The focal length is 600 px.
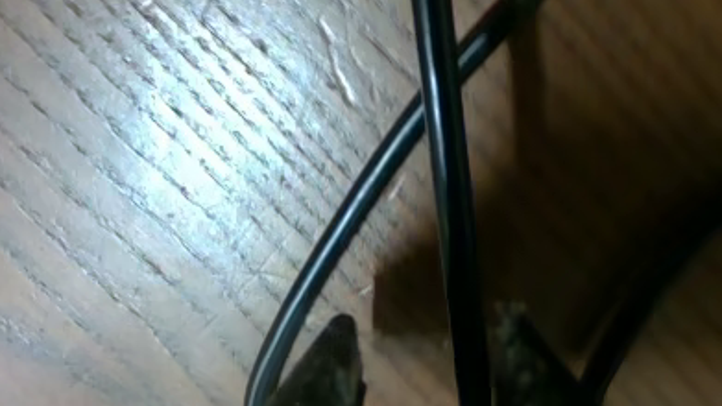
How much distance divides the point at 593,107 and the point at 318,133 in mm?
42

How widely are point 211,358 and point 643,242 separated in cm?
8.1

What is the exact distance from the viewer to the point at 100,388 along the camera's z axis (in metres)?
0.128

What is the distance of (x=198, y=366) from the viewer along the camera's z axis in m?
0.120

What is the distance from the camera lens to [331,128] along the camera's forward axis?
94 millimetres

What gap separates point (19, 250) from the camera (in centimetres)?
11.8

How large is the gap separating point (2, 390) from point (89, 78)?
2.96 inches

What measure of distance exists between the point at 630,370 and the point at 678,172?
3.6 centimetres

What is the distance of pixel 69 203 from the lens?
0.111 meters

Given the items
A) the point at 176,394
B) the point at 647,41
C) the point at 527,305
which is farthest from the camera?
the point at 176,394

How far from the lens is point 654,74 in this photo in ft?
0.261

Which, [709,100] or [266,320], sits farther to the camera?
[266,320]

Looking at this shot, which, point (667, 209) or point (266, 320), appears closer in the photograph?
point (667, 209)

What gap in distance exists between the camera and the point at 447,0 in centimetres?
7.9

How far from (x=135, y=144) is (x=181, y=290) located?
0.028 meters

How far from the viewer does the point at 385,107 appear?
0.091 metres

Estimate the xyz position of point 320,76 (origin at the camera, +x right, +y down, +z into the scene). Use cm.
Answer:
(-0.6, -1.9, 9.1)

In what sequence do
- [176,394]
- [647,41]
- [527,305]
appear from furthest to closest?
1. [176,394]
2. [527,305]
3. [647,41]

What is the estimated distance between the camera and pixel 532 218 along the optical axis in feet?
0.303

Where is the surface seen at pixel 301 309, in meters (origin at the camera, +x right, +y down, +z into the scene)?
(-0.010, 0.018, 0.108)

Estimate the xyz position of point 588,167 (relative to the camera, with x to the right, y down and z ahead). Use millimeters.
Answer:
(34, -5, 87)

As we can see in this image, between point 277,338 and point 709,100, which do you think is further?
point 277,338
